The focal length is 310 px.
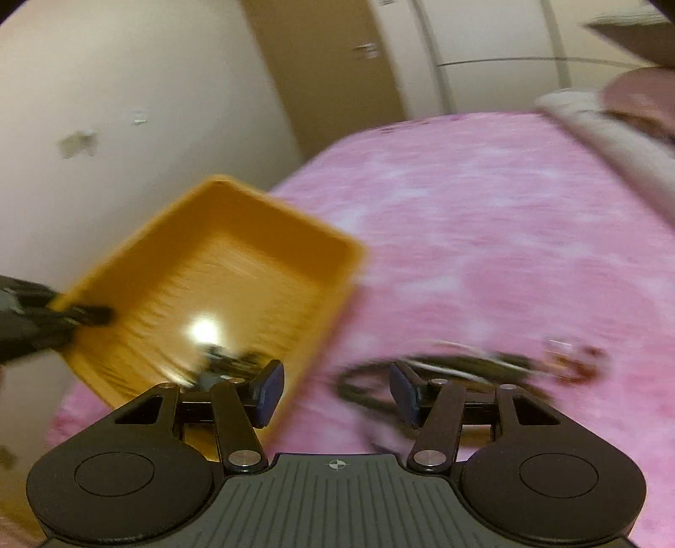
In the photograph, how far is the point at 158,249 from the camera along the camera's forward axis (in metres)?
0.276

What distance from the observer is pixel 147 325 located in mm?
260

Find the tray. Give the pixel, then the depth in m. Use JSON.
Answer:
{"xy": [270, 219], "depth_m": 0.334}

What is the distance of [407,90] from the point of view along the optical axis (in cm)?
170.3

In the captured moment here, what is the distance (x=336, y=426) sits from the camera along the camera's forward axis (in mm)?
204

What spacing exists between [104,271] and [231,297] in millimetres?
131

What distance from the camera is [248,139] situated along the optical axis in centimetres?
177.8

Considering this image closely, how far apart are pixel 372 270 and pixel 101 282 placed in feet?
0.939

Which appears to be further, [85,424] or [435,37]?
[435,37]

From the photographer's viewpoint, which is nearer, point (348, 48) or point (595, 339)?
point (595, 339)

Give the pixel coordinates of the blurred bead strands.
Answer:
(464, 367)

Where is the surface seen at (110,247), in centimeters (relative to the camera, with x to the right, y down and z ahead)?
(-93.4, -18.0, 105.1)

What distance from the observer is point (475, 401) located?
80mm

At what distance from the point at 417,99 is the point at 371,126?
0.382 metres

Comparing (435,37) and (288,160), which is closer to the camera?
(435,37)

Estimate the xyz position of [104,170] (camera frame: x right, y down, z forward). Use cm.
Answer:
(-96.5, -50.0, 97.6)

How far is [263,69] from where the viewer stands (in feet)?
5.960

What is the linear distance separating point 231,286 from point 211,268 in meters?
0.033

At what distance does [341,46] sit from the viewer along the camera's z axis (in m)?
1.620
